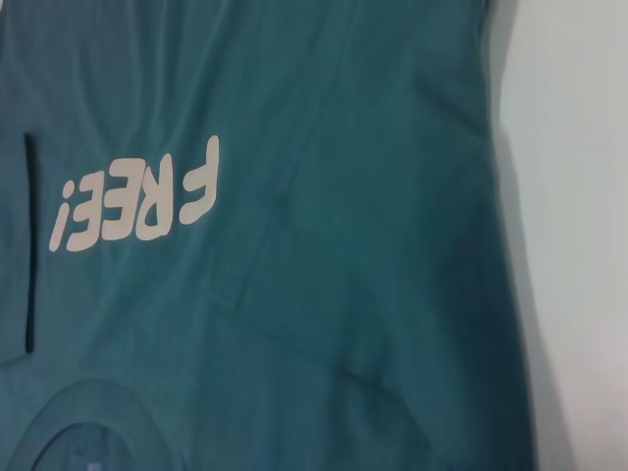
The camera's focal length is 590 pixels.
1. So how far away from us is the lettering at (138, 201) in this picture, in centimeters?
~37.1 centimeters
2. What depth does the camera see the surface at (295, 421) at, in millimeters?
~256 millimeters
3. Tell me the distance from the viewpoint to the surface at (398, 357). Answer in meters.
~0.232 meters
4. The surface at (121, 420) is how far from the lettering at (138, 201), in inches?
~5.1 inches
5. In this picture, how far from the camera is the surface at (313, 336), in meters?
~0.261 meters
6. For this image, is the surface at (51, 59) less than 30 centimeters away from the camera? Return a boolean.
false
